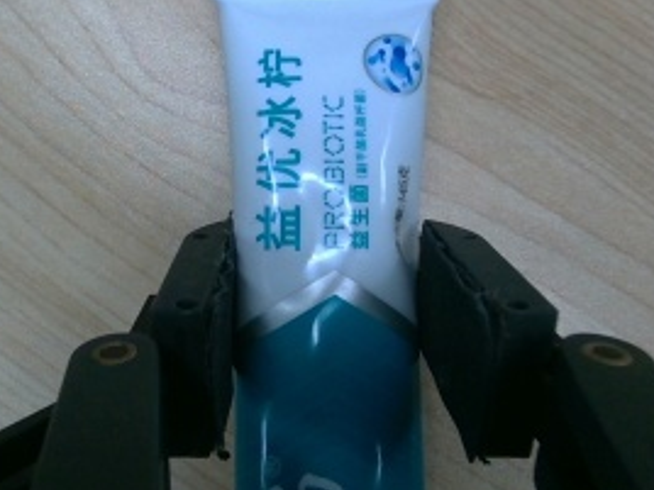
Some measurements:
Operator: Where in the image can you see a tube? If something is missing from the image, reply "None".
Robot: (323, 181)
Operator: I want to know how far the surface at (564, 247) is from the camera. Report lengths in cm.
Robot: Approximately 11.7 centimetres
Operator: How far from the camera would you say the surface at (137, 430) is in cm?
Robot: Approximately 5.3 centimetres
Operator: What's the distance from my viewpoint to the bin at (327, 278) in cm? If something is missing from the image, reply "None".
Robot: None
